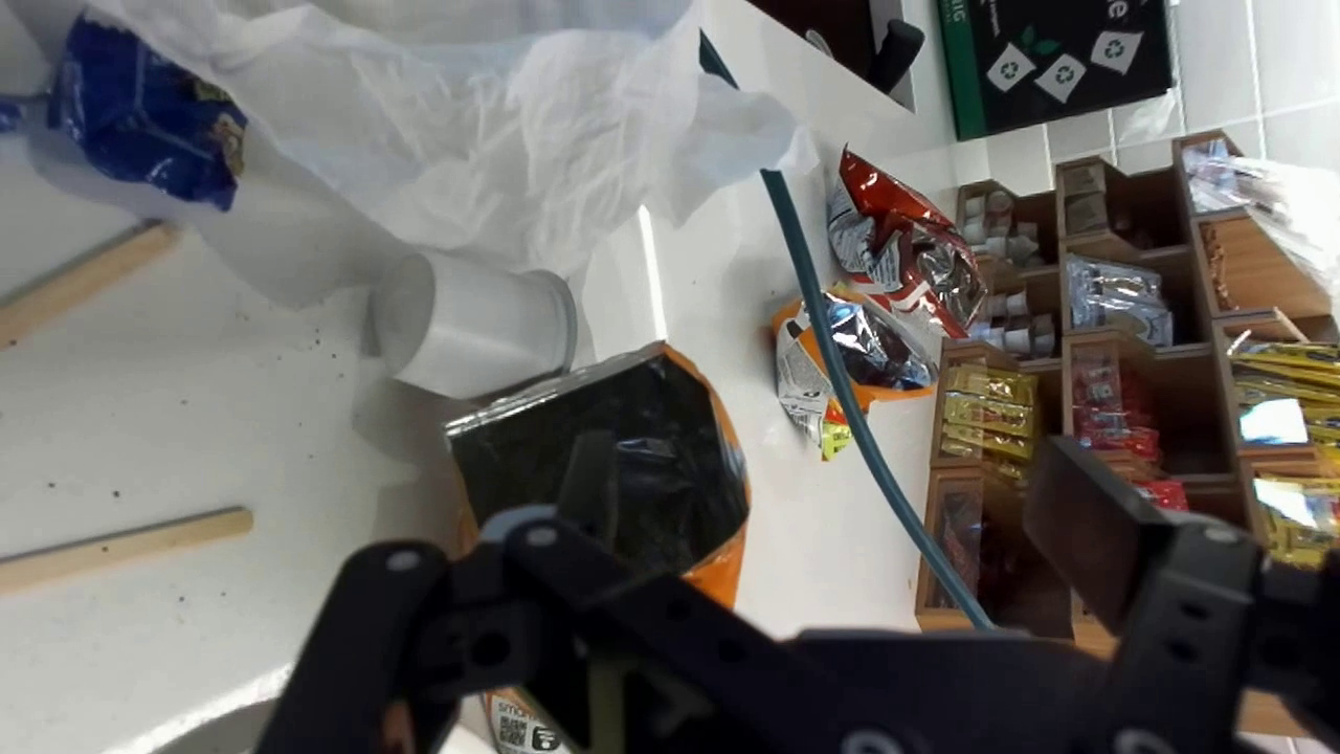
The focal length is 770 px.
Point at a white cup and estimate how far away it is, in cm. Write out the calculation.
Pixel: (475, 325)
Endpoints: (370, 313), (575, 349)
Span in pixels = sqrt((575 - 370)**2 + (349 - 313)**2) = 208 px
Real span ~ 6.0 cm
Distance = focal length * real span / span in pixels = 770 * 6.0 / 208 = 22.2 cm
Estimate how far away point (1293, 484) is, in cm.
64.3
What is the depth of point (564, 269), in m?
0.260
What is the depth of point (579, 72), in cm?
22.7
